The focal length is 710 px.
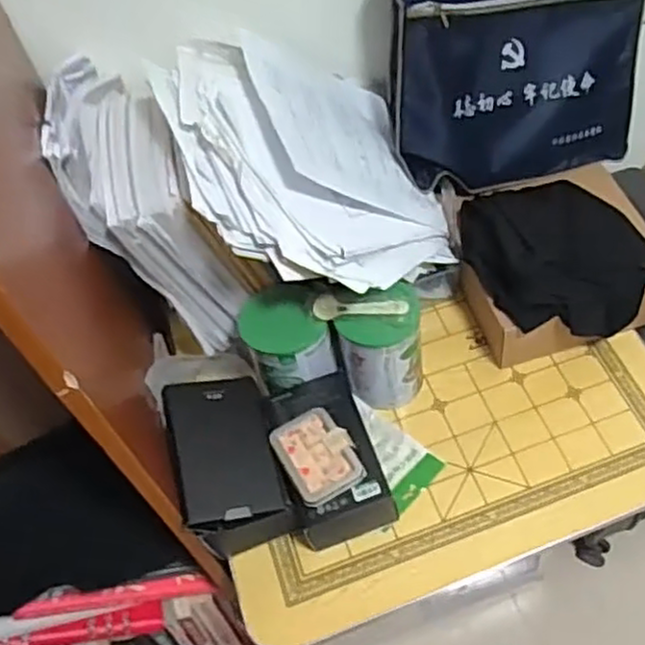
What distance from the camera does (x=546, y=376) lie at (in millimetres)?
906

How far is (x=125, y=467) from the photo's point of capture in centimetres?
64.9

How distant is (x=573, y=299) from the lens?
2.807 ft

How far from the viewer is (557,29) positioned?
949 millimetres

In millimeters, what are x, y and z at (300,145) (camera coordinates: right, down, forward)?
(-17, -192, 829)

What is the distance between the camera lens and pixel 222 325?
0.920m

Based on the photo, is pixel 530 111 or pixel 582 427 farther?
pixel 530 111

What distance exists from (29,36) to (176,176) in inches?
8.86

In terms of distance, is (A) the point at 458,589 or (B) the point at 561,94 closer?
(B) the point at 561,94

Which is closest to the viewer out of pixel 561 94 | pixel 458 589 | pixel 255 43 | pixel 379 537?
pixel 379 537

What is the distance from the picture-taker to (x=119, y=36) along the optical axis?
0.921 meters

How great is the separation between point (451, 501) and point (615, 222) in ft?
1.385

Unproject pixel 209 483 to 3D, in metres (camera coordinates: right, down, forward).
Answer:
(-0.112, 0.168, 0.748)

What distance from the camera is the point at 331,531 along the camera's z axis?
80.5 cm

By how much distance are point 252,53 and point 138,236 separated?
24.7 centimetres

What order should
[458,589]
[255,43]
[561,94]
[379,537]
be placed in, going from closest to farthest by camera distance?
1. [379,537]
2. [255,43]
3. [561,94]
4. [458,589]

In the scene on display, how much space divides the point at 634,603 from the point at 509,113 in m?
1.006

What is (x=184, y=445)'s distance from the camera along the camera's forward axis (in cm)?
78.1

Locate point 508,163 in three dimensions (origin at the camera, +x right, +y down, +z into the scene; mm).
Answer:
(265, -221, 992)

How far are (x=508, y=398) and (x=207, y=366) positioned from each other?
1.294ft

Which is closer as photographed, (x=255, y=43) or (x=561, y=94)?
(x=255, y=43)

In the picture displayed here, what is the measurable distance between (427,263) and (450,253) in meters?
0.050

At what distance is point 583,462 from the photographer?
0.814 meters
